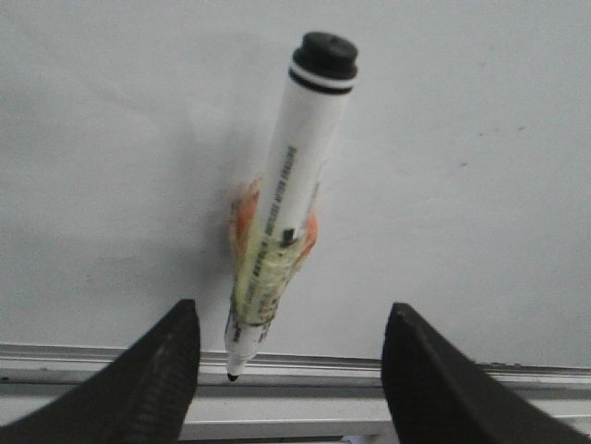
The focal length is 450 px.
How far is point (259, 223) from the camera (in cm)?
13.4
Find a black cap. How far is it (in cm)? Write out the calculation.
Location: (325, 55)
Edges: (301, 46), (354, 64)
Size in pixels = √((354 − 301)² + (64 − 46)²) = 56 px
Actual size ≈ 1.3 cm
Depth = focal length × actual size / size in pixels = 450 × 1.3 / 56 = 10.4 cm
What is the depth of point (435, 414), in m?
0.082
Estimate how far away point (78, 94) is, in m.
0.125
